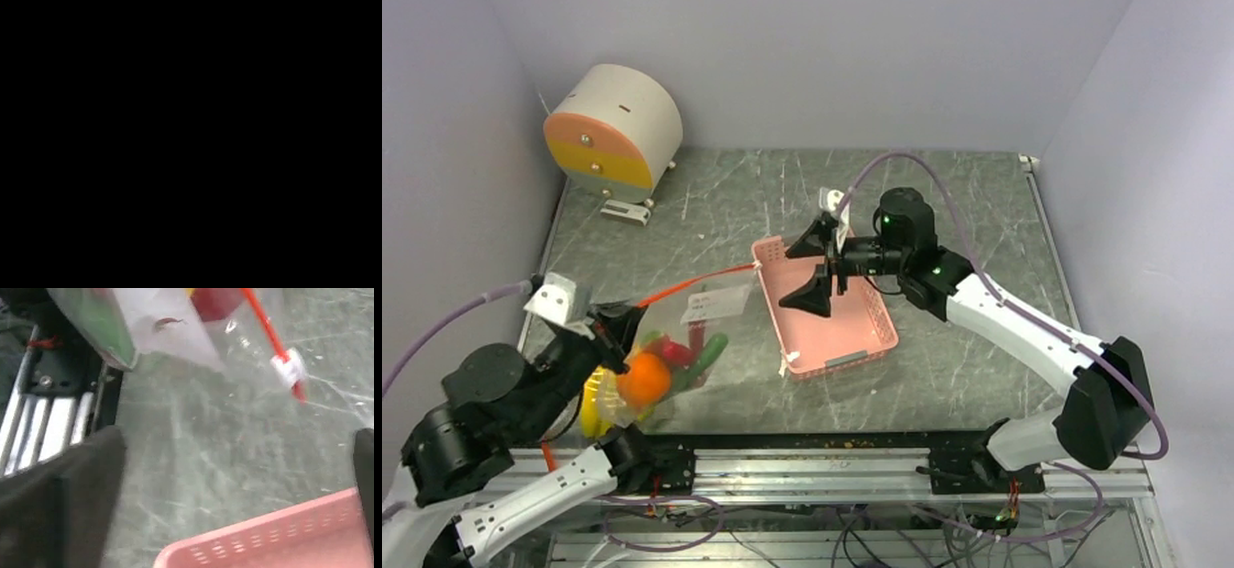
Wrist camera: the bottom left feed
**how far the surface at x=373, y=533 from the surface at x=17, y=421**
approximately 42.4 centimeters

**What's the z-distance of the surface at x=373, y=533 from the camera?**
approximately 12.3 centimeters

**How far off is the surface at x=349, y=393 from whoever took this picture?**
approximately 41.8 centimeters

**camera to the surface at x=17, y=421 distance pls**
approximately 47.9 centimeters

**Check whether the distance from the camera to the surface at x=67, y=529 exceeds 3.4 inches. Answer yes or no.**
yes

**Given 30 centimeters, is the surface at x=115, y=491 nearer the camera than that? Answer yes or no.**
yes

